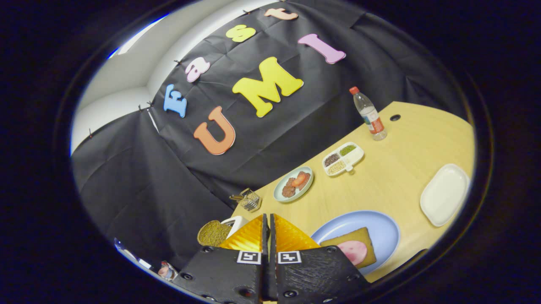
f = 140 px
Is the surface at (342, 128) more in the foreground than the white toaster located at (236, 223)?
No.
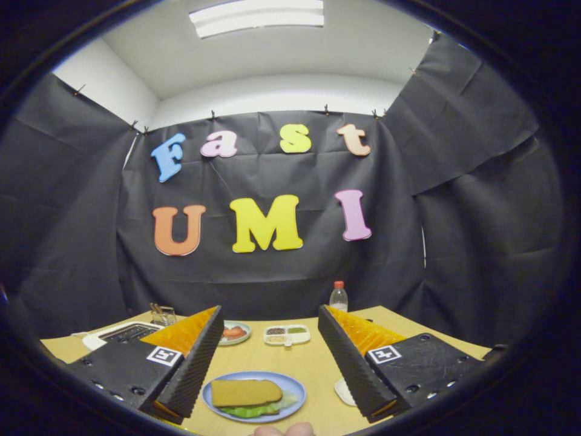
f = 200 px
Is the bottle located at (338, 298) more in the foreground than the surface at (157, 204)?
Yes.
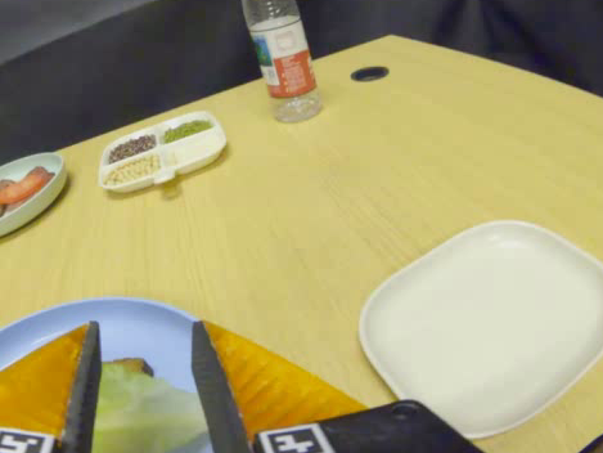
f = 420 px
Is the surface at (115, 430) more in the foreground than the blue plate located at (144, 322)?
Yes.
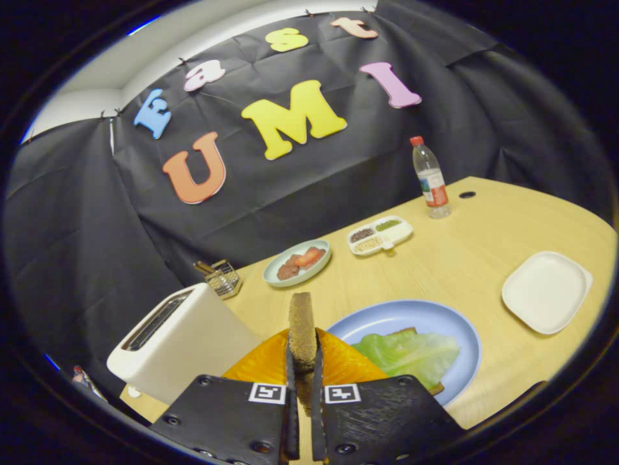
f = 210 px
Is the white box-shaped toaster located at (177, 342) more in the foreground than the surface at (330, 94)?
Yes.
